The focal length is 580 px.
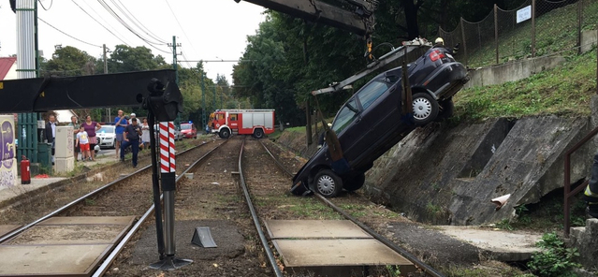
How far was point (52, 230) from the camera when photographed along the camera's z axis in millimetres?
8872

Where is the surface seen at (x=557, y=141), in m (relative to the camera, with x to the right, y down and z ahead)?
(3.70, 0.05, 8.40)

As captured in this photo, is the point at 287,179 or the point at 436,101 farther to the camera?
the point at 287,179

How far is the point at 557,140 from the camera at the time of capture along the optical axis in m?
8.42

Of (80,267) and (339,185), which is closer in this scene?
(80,267)

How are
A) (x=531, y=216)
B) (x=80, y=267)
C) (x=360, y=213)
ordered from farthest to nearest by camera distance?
(x=360, y=213), (x=531, y=216), (x=80, y=267)

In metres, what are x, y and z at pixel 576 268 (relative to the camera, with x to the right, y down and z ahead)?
(2.91, 1.36, 6.13)

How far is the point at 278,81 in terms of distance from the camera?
6421cm

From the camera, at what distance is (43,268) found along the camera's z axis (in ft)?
20.8

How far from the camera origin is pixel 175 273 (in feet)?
21.5

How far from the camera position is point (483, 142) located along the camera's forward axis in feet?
34.6

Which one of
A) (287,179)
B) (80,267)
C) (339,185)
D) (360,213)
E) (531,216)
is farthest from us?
(287,179)

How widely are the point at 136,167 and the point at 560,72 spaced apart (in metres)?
15.0

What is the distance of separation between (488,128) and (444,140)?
1765 mm

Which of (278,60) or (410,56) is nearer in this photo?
(410,56)

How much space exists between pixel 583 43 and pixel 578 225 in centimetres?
797

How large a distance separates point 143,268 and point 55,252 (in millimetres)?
1366

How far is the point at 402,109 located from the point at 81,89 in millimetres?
5834

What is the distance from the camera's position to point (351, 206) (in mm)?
11437

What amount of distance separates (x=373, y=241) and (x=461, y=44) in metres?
13.6

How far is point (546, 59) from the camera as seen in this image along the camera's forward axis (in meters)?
13.7

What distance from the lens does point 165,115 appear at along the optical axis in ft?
22.7

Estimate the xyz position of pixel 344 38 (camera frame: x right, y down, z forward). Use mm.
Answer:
(1727, -3768, 21909)
